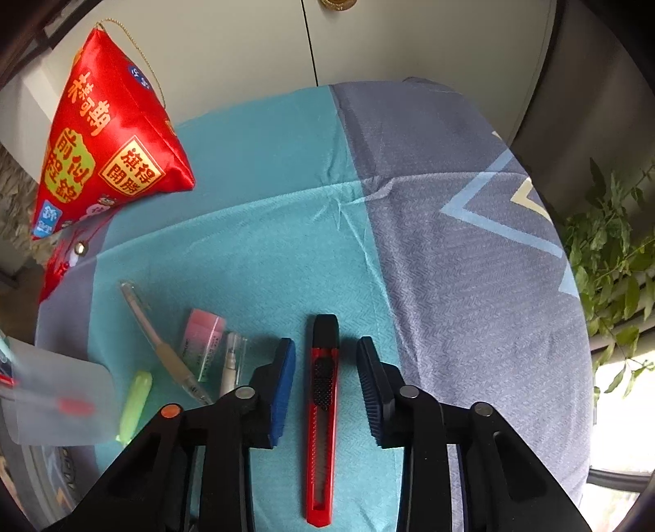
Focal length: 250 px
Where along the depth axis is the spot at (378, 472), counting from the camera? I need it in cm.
10.0 cm
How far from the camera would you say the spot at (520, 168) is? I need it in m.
0.156 m
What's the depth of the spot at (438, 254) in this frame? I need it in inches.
5.5 in
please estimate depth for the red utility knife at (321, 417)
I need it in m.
0.113 m
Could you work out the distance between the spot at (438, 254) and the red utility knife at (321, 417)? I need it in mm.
112 mm
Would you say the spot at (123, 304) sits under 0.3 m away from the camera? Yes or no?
yes
